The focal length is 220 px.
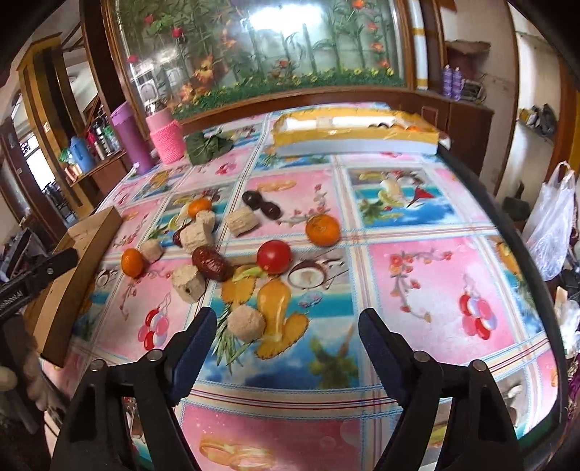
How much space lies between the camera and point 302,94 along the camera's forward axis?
1043 millimetres

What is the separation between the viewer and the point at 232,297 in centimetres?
19.1

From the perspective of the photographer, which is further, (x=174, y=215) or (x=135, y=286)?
(x=174, y=215)

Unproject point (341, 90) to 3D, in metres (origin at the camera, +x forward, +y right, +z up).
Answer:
(1.002, 0.312, 0.910)

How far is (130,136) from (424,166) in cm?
68.7

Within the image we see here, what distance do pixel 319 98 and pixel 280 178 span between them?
108.5cm

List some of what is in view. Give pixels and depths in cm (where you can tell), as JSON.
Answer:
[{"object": "yellow-rimmed box", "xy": [353, 136], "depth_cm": 31.0}, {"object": "red tomato", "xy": [273, 257], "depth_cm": 18.6}, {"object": "white plastic bag", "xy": [552, 228]}]

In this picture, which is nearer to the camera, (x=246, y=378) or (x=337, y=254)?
(x=246, y=378)

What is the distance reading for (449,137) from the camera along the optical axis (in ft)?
3.177

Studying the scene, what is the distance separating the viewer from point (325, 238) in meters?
0.198

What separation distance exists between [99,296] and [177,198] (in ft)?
0.682

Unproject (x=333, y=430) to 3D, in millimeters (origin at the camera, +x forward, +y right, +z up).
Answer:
(102, 29, -112)

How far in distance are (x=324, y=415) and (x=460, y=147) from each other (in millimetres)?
1610

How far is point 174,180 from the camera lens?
40.9cm

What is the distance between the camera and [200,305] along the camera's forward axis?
7.51 inches

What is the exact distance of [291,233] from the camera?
0.768 feet

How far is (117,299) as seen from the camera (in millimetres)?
213

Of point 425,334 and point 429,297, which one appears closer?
point 425,334
